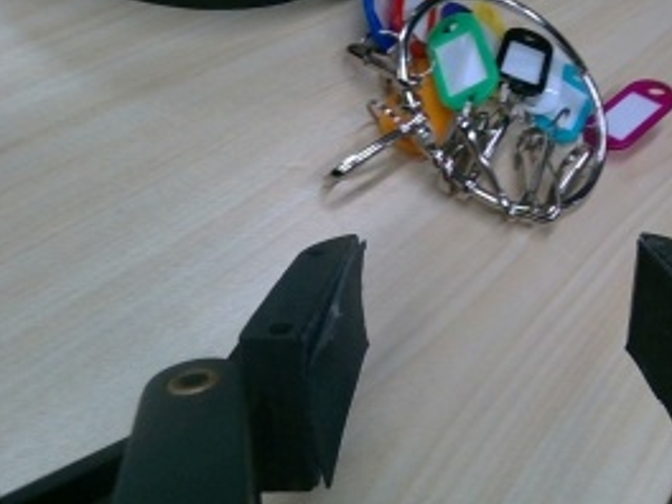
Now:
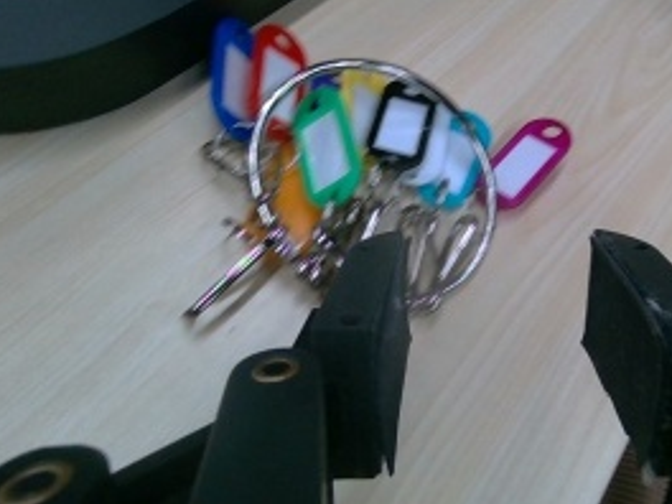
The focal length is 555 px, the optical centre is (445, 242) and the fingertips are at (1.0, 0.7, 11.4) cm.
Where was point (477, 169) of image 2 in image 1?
[590, 109]
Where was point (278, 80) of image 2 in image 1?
[416, 6]
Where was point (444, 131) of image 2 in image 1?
[559, 75]
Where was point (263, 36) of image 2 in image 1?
out of view
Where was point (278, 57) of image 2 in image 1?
out of view
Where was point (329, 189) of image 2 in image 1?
[466, 92]
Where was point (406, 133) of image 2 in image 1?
[527, 69]
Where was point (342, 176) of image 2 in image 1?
[478, 82]
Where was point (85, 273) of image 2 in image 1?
[235, 130]
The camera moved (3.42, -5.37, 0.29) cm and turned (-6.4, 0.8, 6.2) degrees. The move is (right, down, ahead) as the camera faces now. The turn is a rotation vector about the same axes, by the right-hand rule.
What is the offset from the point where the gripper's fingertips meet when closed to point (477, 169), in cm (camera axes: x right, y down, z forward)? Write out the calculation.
In image 1: (590, 109)
Lens distortion: small
With the camera's turn undone = (590, 109) rotated by (6.4, -0.8, -6.2) degrees = (568, 27)
Shift in y = 27 - 169 = -142 px
Pixels from centre = 27 - 242 = -215 px
Depth = (focal length * move down - pixels from centre * move ahead) / shift = (555 * (-5.37) - (-215) * 0.29) / (-142) = (-2980.35 - (-62.35)) / (-142) = -2918 / (-142) = 20.5 cm
Right of the camera = (x - centre x) * depth / focal length = (477 - 445) * 20.5 / 555 = 1.2 cm
Down from the camera = (y - centre y) * depth / focal length = (169 - 242) * 20.5 / 555 = -2.7 cm
From the fingertips = (right, down, depth) - fingertips = (1.2, -2.7, 20.5) - (1.0, 0.7, 11.4) = (0.2, -3.4, 9.1) cm
Between the fingers? no
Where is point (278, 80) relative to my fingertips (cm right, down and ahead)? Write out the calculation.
In image 1: (416, 6)
Lens distortion: small
With the camera's turn undone = (416, 6) rotated by (6.4, -0.8, -6.2) degrees = (376, -66)
Shift in y = -66 - 80 = -146 px
Pixels from centre = -66 - 242 = -308 px
Depth = (focal length * move down - pixels from centre * move ahead) / shift = (555 * (-5.37) - (-308) * 0.29) / (-146) = (-2980.35 - (-89.32)) / (-146) = -2891.03 / (-146) = 19.8 cm
Right of the camera = (x - centre x) * depth / focal length = (278 - 445) * 19.8 / 555 = -6.0 cm
Down from the camera = (y - centre y) * depth / focal length = (80 - 242) * 19.8 / 555 = -5.8 cm
From the fingertips = (right, down, depth) - fingertips = (-6.0, -5.8, 19.8) - (1.0, 0.7, 11.4) = (-7.0, -6.5, 8.4) cm
Between the fingers? no
